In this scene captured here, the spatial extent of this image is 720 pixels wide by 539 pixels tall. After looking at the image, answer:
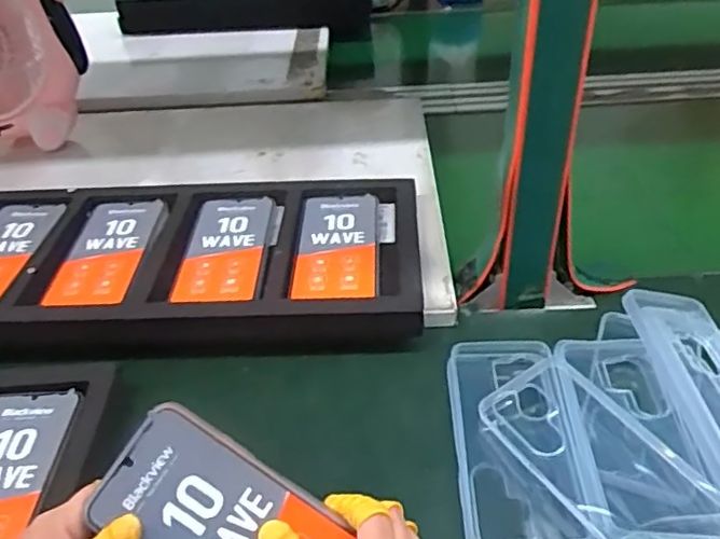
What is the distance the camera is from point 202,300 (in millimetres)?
567

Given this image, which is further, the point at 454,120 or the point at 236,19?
the point at 236,19

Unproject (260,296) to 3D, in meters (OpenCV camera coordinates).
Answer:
(-0.086, 0.024, 0.563)

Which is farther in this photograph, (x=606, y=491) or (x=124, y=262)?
(x=124, y=262)

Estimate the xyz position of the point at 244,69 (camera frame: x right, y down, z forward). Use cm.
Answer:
(-19.7, -34.0, 111.0)

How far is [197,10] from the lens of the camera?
48.38 inches

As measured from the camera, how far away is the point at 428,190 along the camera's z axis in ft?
2.482

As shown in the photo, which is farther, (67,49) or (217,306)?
(67,49)

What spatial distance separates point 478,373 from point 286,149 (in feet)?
1.411

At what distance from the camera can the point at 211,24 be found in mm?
1241

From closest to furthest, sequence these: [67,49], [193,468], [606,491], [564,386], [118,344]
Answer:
[193,468], [606,491], [564,386], [118,344], [67,49]

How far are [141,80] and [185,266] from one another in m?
0.600

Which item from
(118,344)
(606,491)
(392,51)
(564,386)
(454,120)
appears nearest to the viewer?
(606,491)

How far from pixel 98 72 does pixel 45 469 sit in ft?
2.709

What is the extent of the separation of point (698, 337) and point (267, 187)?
437 mm

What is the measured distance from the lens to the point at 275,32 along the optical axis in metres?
1.236

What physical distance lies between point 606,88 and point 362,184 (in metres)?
0.496

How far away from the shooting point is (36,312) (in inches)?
21.89

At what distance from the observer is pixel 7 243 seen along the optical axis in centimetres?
65.5

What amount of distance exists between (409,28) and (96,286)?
1.028 m

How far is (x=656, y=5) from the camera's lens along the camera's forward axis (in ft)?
4.413

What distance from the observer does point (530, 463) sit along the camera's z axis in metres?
0.465

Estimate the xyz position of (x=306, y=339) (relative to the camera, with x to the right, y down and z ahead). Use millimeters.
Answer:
(-46, 59, 558)
